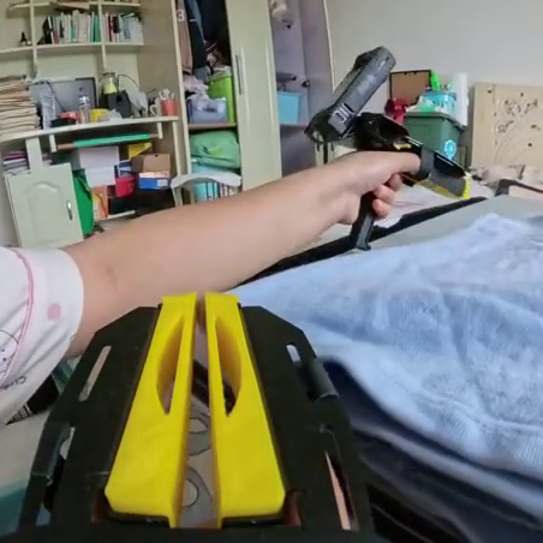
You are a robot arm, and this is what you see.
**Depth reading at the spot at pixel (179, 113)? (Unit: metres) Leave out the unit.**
2.59

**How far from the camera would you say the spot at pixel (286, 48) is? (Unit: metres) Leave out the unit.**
3.28

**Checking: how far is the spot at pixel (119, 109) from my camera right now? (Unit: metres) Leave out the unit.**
2.52

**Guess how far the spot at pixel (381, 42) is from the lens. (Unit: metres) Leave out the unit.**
2.76

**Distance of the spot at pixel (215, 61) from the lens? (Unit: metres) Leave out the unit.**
2.87

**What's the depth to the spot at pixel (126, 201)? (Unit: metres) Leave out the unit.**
2.74

